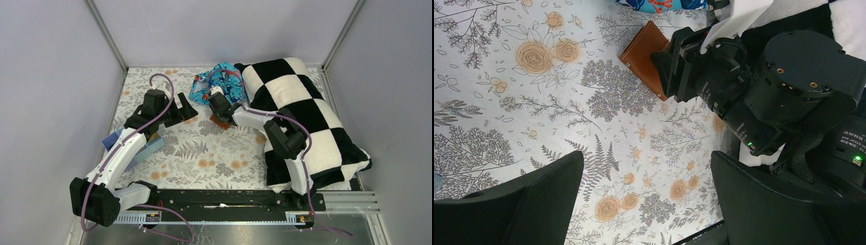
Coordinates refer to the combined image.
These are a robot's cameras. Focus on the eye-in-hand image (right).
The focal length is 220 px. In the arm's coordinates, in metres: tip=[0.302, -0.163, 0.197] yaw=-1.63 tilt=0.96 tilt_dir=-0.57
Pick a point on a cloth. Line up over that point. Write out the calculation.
Cloth: pixel (646, 158)
Spot straight below the gripper: (571, 129)
Gap right in the image ≈ 0.128 m
Gap up in the image ≈ -0.057 m
Image right, in the arm's axes = (cos(yaw), sin(yaw)) = (cos(-1.63), sin(-1.63)) = (-0.059, -0.998)
Image up, in the arm's axes = (-sin(yaw), cos(yaw)) = (0.998, -0.059)
Move = gap right × image right + gap up × image up = 0.128 × (-0.059, -0.998) + (-0.057) × (0.998, -0.059) = (-0.064, -0.124) m
Target = tip + move = (0.302, -0.163) + (-0.064, -0.124) = (0.238, -0.287) m
Length of the move = √((-0.064)² + (-0.124)²) = 0.140 m
Lined up before moving (within 0.02 m)? 0.140 ≥ 0.02, so no
